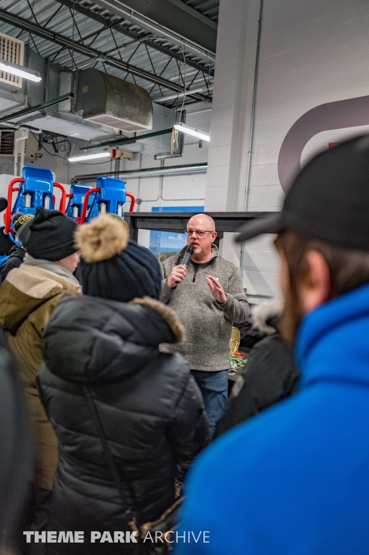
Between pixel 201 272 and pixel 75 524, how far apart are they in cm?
162

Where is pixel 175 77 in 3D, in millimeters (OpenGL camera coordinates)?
(-185, 4275, -8352)

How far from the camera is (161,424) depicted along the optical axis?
42.4 inches

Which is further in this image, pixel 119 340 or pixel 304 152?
pixel 304 152

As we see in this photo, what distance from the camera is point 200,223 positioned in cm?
261

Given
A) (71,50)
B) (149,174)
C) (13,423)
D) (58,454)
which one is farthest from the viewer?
(149,174)

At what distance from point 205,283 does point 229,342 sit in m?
0.40

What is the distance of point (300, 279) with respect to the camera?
520 millimetres

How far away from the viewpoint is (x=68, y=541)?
3.90 feet

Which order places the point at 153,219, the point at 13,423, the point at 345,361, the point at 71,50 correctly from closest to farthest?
the point at 345,361
the point at 13,423
the point at 153,219
the point at 71,50

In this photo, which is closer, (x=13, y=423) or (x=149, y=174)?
(x=13, y=423)

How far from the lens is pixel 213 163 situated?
4531mm

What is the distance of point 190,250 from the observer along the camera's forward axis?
2.48 metres

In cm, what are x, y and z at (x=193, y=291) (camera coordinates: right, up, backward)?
(6, -9, -244)

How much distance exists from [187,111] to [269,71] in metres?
5.81

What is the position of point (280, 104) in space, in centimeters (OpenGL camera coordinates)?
(101, 181, -410)

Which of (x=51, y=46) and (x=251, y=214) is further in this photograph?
(x=51, y=46)

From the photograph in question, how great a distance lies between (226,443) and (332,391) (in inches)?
5.1

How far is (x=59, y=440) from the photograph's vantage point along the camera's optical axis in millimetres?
1192

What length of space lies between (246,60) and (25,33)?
512 cm

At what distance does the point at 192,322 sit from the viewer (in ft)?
7.72

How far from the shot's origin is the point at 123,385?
3.52 feet

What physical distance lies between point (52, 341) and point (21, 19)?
7087 mm
